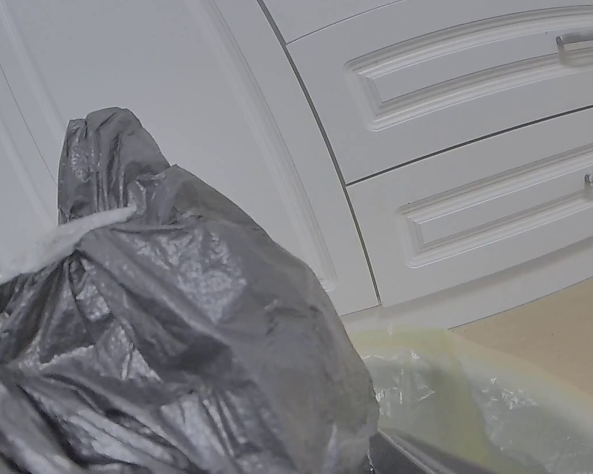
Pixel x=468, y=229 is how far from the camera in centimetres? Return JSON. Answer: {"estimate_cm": 39.1}
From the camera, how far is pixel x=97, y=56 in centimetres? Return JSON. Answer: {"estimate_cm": 33.2}
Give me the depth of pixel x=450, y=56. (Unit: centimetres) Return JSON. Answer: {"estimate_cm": 32.7}
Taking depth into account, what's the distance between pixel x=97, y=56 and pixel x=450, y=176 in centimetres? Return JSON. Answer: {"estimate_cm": 49.4}
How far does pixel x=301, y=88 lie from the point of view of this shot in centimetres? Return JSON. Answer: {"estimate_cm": 34.9}
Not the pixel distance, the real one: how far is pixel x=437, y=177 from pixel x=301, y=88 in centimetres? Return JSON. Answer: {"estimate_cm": 19.6}
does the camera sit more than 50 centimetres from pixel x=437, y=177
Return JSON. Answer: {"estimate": false}
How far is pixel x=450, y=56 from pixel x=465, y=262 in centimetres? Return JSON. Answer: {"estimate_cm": 26.1}
